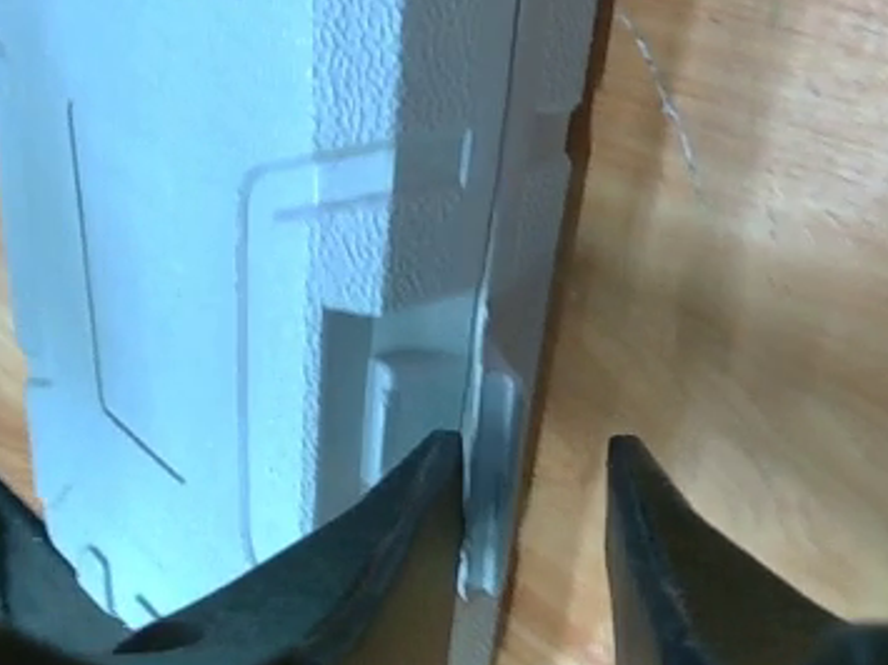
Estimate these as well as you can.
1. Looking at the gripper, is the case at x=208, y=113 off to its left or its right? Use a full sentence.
For alignment with the case at x=208, y=113, the direction of travel is left.
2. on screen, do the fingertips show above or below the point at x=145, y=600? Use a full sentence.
In the image, the fingertips are above the point at x=145, y=600.
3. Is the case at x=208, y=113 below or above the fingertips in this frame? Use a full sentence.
The case at x=208, y=113 appears above the fingertips in the frame.
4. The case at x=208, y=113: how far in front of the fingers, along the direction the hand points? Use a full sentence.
Moving straight along its axis, the tool tip reaches the level of the case at x=208, y=113 after 30 mm.
